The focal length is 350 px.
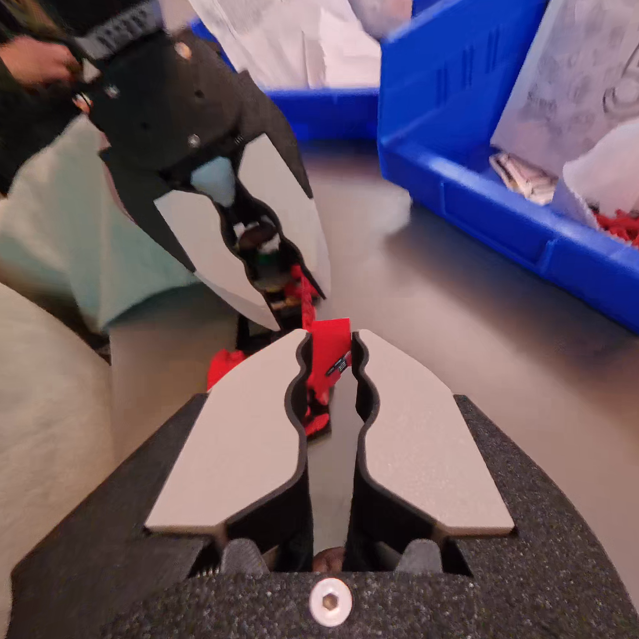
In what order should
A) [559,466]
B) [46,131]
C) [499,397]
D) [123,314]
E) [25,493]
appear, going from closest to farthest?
[559,466] < [499,397] < [25,493] < [123,314] < [46,131]

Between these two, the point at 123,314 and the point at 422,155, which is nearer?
the point at 422,155

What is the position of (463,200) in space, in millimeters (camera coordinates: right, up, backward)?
(86, 69, -216)

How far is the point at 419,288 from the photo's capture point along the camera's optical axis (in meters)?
0.24

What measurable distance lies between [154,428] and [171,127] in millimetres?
173

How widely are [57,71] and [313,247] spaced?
86.9cm

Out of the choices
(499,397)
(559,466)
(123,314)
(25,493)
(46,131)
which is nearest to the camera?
(559,466)

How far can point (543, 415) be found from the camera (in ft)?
0.56

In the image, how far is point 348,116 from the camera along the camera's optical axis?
1.098ft

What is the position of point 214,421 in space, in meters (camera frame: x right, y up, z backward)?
(-0.025, -0.025, -0.085)

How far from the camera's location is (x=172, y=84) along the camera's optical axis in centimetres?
19.5

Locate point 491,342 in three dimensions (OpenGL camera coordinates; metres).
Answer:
(0.102, -0.015, -0.204)

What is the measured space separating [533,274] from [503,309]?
34 mm

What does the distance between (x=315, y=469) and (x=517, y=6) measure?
1.075ft

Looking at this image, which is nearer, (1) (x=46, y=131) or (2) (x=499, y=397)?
(2) (x=499, y=397)

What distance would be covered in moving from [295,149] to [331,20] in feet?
0.79

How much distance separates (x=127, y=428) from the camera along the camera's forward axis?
0.23m

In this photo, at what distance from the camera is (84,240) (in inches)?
10.93

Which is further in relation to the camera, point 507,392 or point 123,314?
point 123,314

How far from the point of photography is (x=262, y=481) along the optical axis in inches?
2.71

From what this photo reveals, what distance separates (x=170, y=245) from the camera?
198 millimetres

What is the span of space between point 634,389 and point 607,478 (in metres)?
0.05

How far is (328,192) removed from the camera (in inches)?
13.11
